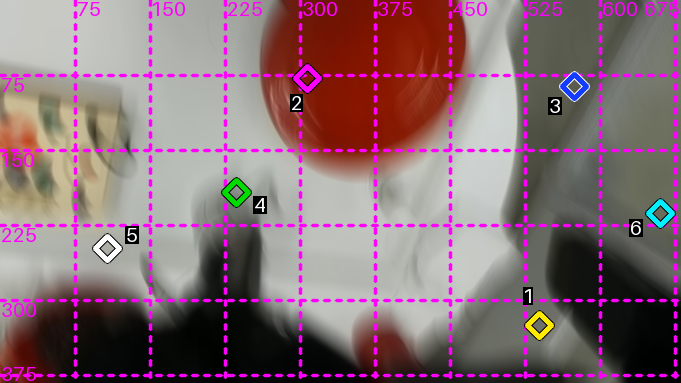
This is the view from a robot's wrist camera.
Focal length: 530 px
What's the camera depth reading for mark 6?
about 7 feet
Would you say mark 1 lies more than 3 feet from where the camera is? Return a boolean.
true
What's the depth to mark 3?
about 6 feet
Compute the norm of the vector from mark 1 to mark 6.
about 2 feet
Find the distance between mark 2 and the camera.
about 2 feet
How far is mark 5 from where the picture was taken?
about 2 feet
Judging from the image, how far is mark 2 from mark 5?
about 1 foot
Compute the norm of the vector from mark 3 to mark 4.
about 5 feet
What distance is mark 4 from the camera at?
about 2 feet
